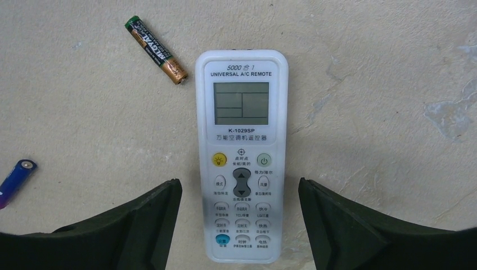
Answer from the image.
The purple-blue battery: left or right of the hand? Tell me briefly.
Confirmed: left.
Determine if the end effector, advanced 1.3 centimetres along its pointing direction, would still be short of the small white oblong remote control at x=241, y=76. Answer yes or no.
Yes.
How far ahead of the fingertips, along the gripper's axis, is the purple-blue battery (cm)? Tell me briefly.
1.5 centimetres forward.
side-to-side offset of the small white oblong remote control from fingertips
Answer in cm. Tell me briefly.
Best guess: 0.1 centimetres to the right.
